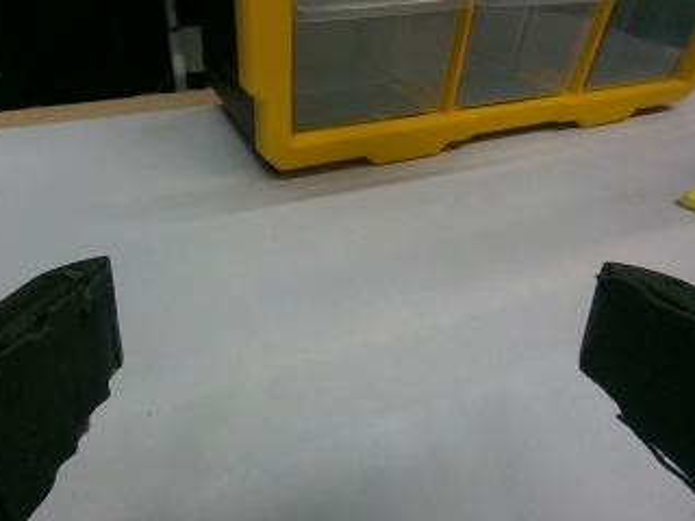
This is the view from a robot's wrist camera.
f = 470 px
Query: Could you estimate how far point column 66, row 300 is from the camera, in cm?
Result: Depth: 6.9 cm.
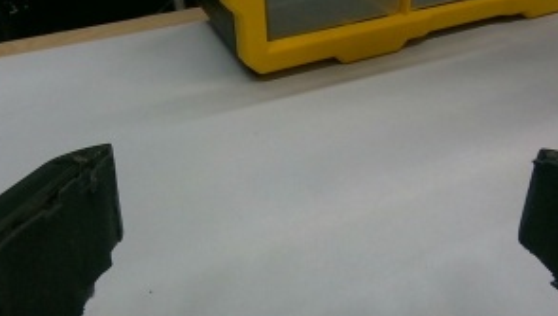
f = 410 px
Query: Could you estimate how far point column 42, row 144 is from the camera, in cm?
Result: Depth: 25.1 cm.
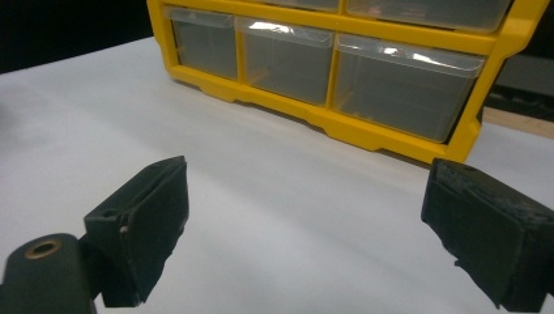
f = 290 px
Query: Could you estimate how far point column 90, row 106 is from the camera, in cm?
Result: Depth: 36.4 cm.
